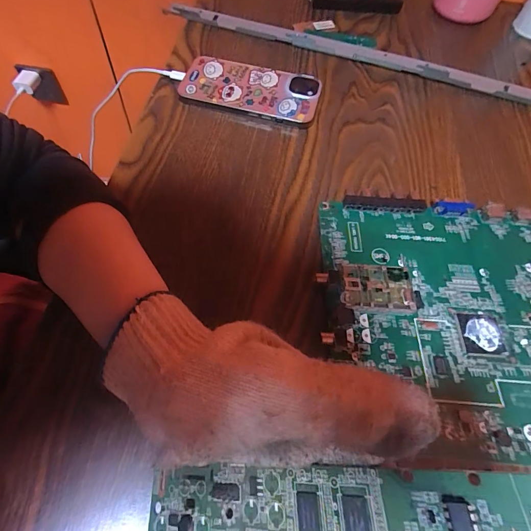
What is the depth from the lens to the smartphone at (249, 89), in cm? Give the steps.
Edge pixels: (184, 76), (318, 101)
Physical span across the view ≈ 14.8 cm
Apparent span = √((318 − 184)² + (101 − 76)²) = 136 px
Focal length ≈ 340 px
Depth = focal length × physical span / apparent span = 340 × 14.8 / 136 = 37.0 cm
